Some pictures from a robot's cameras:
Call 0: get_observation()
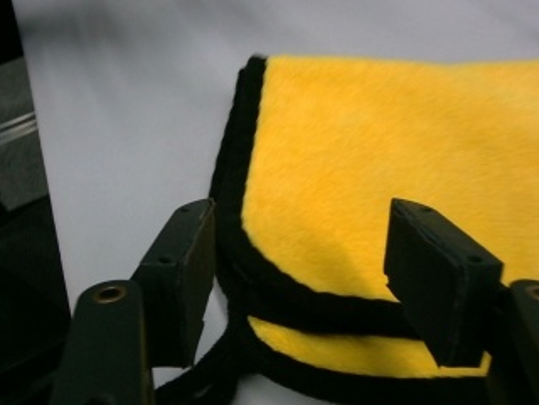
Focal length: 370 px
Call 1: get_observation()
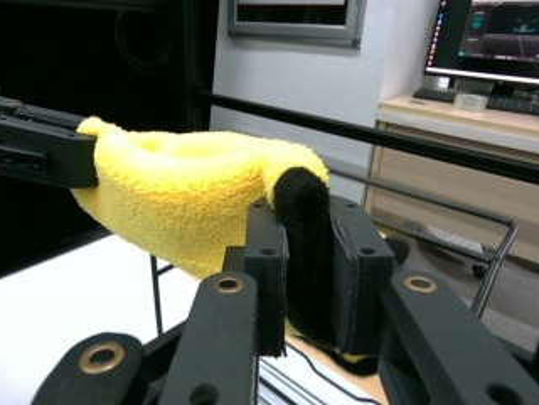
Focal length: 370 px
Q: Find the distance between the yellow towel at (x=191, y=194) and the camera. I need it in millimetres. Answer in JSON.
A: {"value_mm": 134}
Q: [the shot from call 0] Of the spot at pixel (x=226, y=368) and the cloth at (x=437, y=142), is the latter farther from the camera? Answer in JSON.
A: {"value": true}
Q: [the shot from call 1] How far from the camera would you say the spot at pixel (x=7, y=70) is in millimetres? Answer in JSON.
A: {"value_mm": 1116}
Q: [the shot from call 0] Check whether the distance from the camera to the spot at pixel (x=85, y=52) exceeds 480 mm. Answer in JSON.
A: {"value": false}
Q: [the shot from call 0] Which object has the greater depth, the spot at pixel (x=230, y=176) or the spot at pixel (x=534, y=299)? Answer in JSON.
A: {"value": "spot at pixel (x=230, y=176)"}
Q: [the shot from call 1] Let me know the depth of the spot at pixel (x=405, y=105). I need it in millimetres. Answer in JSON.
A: {"value_mm": 1295}
